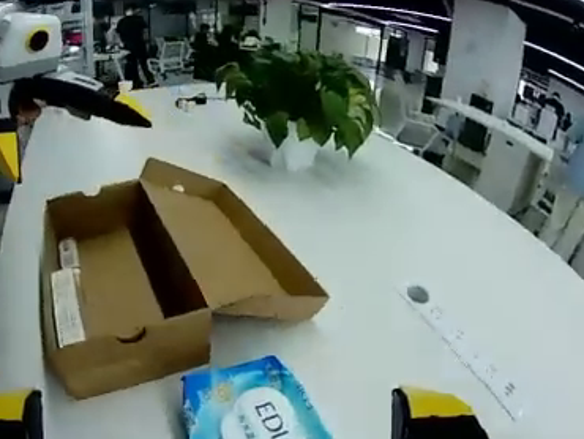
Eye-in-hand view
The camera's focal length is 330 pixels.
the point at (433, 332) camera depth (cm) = 42.3
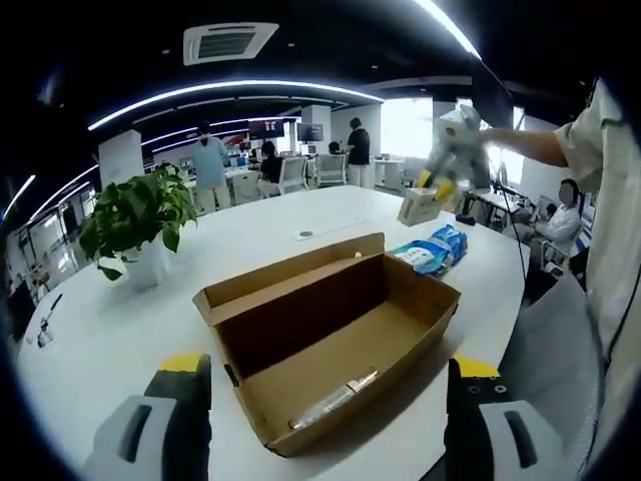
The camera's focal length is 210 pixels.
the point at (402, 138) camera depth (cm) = 421.8
